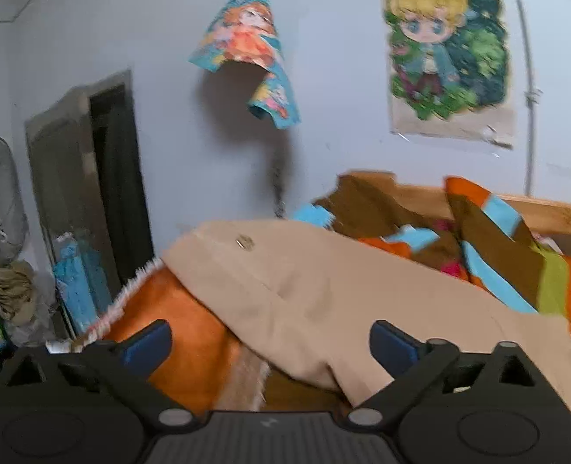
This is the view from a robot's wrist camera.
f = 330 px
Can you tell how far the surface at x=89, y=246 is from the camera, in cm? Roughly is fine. The depth is 112 centimeters.
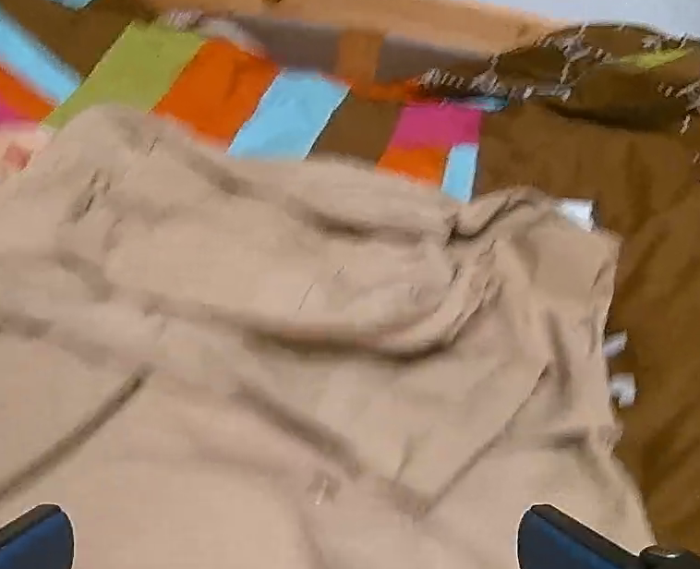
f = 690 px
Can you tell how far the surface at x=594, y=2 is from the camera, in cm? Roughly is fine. The depth is 75 centimeters.
